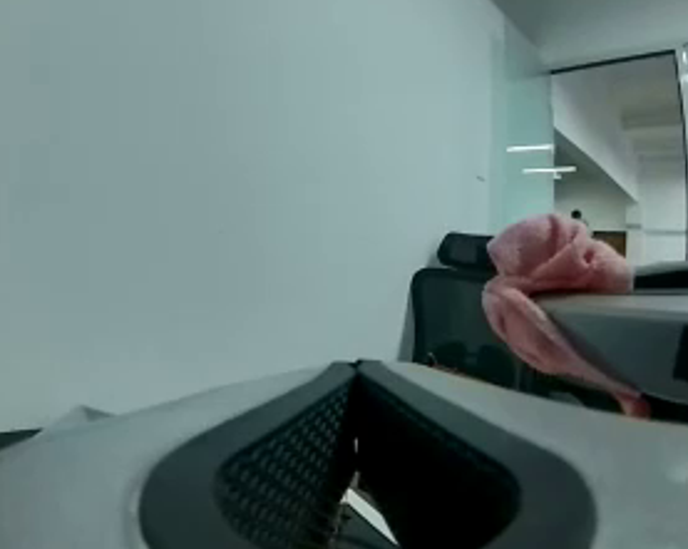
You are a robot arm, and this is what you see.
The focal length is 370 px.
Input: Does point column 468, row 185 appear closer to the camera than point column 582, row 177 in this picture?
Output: Yep
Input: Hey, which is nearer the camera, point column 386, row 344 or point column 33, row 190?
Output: The nearer one is point column 33, row 190.
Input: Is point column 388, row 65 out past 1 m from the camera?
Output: Yep
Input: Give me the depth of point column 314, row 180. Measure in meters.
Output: The depth is 1.12 m.
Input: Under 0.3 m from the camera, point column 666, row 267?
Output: Yep
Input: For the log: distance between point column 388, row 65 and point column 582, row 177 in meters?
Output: Just about 2.91 m.
